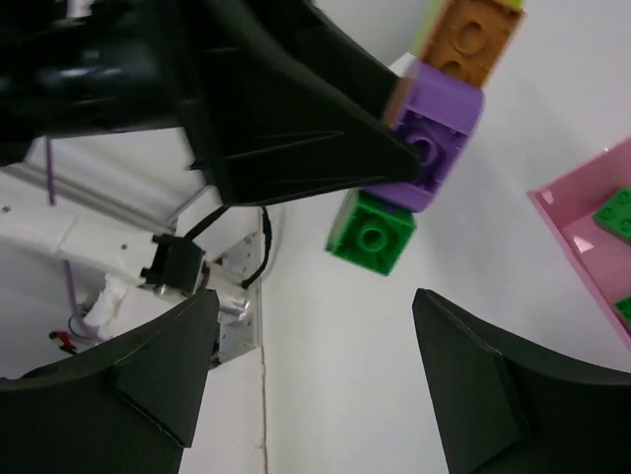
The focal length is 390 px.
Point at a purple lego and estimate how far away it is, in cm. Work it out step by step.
Position in the image: (437, 120)
Edge pixels: (395, 127), (458, 154)
Apparent span = sqrt((458 - 395)^2 + (154 - 127)^2) = 69 px
Physical span: about 2.9 cm
Distance from the camera = focal length * physical span / apparent span = 390 * 2.9 / 69 = 16.4 cm
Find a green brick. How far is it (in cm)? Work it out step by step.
Position in the image: (371, 232)
Edge pixels: (358, 264), (384, 202)
Apparent span = sqrt((384 - 358)^2 + (264 - 202)^2) = 67 px
Physical span: about 3.4 cm
Distance from the camera = focal length * physical span / apparent span = 390 * 3.4 / 67 = 19.8 cm
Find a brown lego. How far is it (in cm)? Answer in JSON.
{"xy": [471, 32], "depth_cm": 15.1}
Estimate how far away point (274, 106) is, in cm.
15.0
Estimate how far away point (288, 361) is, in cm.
49.5
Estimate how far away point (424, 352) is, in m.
0.14
